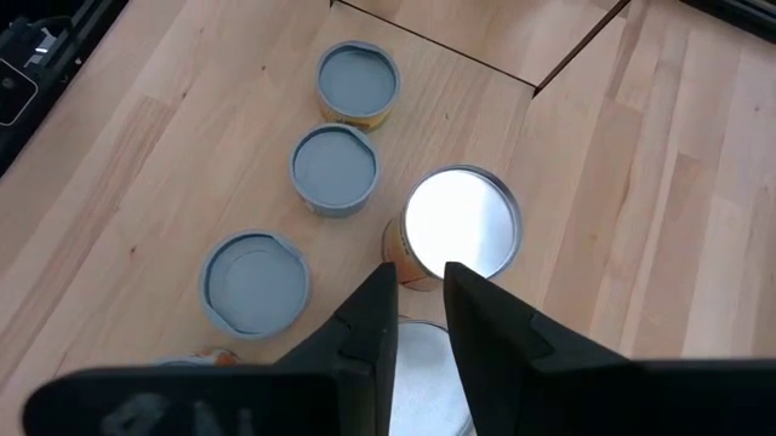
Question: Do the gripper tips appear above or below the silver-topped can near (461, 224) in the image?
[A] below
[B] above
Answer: A

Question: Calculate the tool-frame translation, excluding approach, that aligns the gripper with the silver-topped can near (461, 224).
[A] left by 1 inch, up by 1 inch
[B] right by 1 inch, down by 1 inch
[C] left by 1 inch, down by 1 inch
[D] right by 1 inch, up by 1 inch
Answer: B

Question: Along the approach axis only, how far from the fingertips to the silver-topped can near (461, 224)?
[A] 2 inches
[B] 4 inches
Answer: B

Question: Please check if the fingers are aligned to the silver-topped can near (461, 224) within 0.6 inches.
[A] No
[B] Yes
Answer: A

